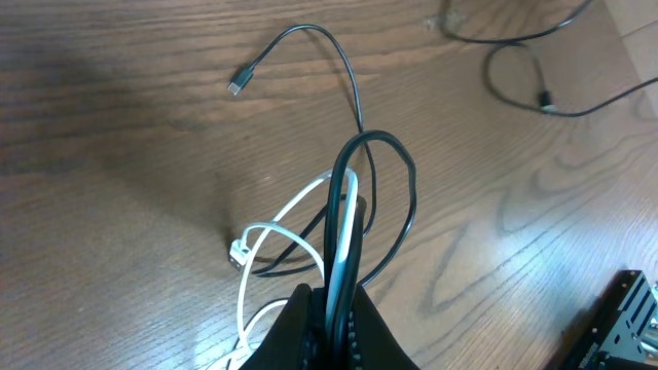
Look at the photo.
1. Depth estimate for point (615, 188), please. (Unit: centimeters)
About 53.5 centimeters.
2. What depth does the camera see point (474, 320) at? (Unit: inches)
About 13.5 inches.
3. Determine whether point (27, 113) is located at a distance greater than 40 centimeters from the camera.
No.
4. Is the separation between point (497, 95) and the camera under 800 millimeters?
Yes.
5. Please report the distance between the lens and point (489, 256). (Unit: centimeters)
About 37.1 centimeters.
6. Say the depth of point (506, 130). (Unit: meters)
About 0.429 meters.
